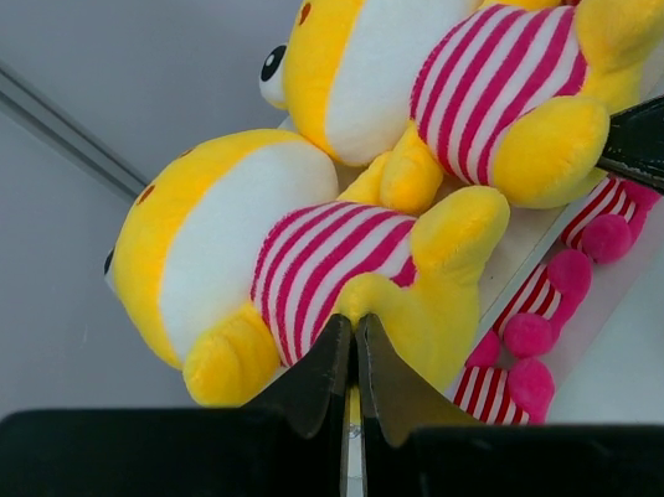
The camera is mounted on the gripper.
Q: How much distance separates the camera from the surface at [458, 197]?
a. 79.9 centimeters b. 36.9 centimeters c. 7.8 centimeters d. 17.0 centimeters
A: d. 17.0 centimeters
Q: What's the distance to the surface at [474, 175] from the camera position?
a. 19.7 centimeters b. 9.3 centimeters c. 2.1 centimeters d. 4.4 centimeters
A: a. 19.7 centimeters
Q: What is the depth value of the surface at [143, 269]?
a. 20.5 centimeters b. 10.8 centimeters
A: a. 20.5 centimeters
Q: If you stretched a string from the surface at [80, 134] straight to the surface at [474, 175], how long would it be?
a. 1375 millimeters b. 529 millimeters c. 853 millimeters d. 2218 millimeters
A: b. 529 millimeters
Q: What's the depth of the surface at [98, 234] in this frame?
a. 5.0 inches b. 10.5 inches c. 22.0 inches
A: c. 22.0 inches
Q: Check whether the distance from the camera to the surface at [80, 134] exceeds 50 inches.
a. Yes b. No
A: b. No
